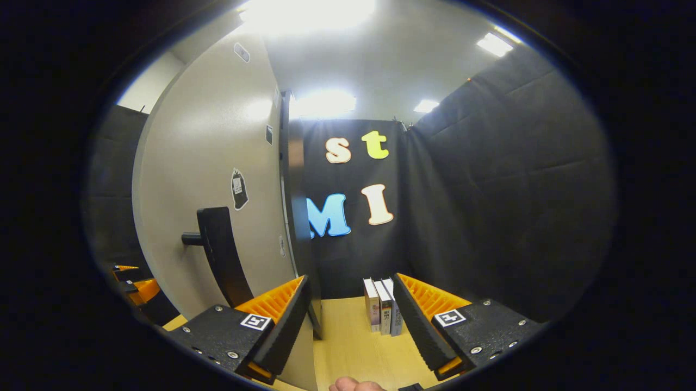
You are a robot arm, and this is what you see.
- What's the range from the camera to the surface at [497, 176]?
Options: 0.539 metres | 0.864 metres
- 0.539 metres
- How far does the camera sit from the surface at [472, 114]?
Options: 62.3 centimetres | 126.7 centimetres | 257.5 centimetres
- 62.3 centimetres
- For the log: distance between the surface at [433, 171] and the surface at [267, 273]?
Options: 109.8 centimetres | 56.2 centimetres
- 109.8 centimetres
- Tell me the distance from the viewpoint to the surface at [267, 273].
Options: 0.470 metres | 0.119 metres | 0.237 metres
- 0.237 metres
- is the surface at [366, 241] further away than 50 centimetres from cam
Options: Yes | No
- Yes
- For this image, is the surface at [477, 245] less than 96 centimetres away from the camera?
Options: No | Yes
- Yes
